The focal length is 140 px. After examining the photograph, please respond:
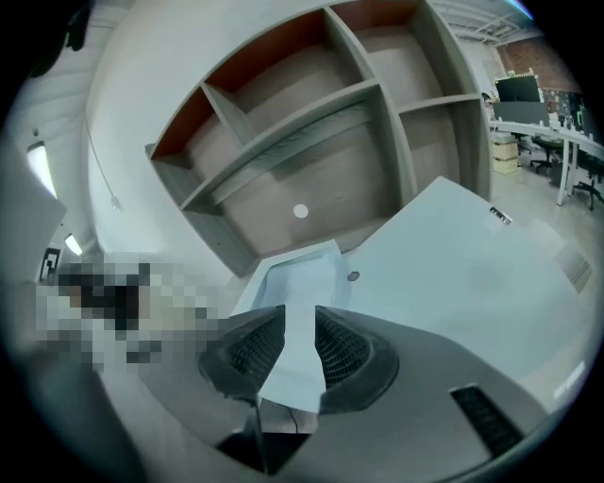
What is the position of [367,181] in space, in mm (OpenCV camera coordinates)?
(192, -170, 381)

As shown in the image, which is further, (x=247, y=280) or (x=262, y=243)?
(x=262, y=243)

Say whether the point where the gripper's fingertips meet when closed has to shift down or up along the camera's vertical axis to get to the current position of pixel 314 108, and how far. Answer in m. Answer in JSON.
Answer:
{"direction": "up", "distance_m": 0.295}

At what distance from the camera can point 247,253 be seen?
1.978 feet

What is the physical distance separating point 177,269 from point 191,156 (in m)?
0.892

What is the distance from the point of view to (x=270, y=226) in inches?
20.74

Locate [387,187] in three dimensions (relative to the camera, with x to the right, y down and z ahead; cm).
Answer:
(25.7, -15.7, 37.8)

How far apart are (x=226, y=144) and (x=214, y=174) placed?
15.9 centimetres

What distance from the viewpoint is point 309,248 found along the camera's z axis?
1.220 feet

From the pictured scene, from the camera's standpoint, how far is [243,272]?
54.5cm

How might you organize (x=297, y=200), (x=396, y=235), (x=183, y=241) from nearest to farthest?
(x=396, y=235)
(x=297, y=200)
(x=183, y=241)

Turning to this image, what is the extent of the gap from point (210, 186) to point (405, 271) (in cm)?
51.9

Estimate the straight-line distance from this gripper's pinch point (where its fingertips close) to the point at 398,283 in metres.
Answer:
0.184

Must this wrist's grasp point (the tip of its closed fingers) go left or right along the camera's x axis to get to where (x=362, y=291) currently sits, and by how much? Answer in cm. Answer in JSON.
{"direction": "right", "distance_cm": 12.3}

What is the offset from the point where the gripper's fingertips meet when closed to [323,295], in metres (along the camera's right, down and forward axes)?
(0.050, 0.062, 0.170)

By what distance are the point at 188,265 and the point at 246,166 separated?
840mm

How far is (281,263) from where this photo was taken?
0.379 metres

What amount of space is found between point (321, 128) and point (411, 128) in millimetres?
254

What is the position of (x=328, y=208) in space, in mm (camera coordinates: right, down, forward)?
(86, -99, 450)

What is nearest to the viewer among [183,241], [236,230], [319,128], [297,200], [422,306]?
[422,306]

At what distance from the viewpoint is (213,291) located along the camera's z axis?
918 mm

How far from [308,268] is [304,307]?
0.106m

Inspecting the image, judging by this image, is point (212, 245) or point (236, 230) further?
point (236, 230)

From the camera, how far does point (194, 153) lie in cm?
39.5

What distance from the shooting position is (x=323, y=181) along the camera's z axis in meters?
0.404

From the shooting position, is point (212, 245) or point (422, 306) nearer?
point (422, 306)

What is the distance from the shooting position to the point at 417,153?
30.2 centimetres
